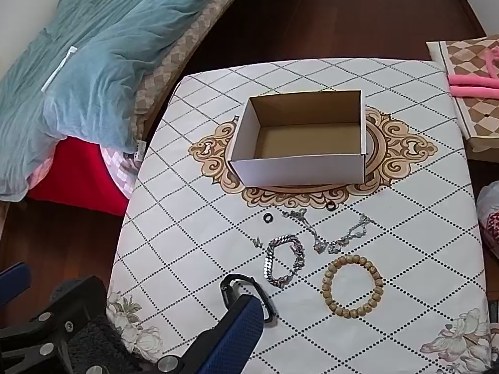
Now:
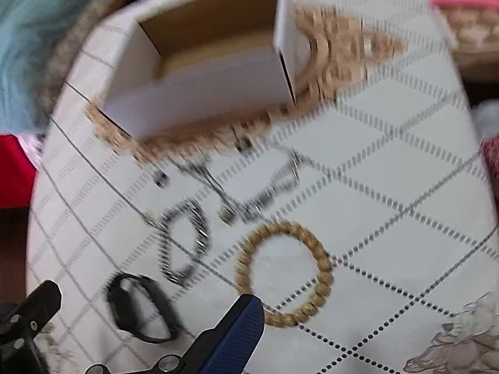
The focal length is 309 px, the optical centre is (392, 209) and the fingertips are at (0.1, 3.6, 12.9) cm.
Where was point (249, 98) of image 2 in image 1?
[338, 178]
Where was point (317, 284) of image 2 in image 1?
[373, 294]
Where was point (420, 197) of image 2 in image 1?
[438, 249]
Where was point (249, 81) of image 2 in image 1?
[341, 167]
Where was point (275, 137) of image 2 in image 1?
[351, 203]
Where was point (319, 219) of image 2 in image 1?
[376, 256]
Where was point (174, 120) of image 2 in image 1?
[281, 181]
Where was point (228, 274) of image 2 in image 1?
[316, 283]
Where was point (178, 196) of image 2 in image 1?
[282, 231]
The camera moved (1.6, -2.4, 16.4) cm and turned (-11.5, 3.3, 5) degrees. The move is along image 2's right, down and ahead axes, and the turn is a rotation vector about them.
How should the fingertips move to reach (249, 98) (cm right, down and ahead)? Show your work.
Same point in image 1: (338, 178)
Lens distortion: too large to triangulate
Depth by eye ~ 23.2 cm
Right of the camera ~ -12.2 cm
Down from the camera ~ -9.5 cm
Offset = (right, down, depth) - fingertips = (-12.2, -9.5, 23.2) - (0.1, 3.6, 12.9) = (-12.3, -13.1, 10.3) cm
Between the fingers? no
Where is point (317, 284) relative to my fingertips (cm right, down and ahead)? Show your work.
Same point in image 1: (373, 294)
Lens distortion: small
Without the rotation = (373, 294) rotated by (11.5, -3.3, -5) degrees = (361, 232)
Parallax in y = 232 - 284 = -52 px
Pixels from centre = 232 - 209 = 23 px
Depth = (focal length * move down - pixels from centre * move ahead) / parallax = (309 * (-2.4) - 23 * 16.4) / (-52) = (-741.6 - 377.2) / (-52) = -1118.8 / (-52) = 21.5 cm
Right of the camera ~ -5.4 cm
Down from the camera ~ 5.5 cm
Offset = (right, down, depth) - fingertips = (-5.4, 5.5, 21.5) - (0.1, 3.6, 12.9) = (-5.5, 1.9, 8.6) cm
Between the fingers? no
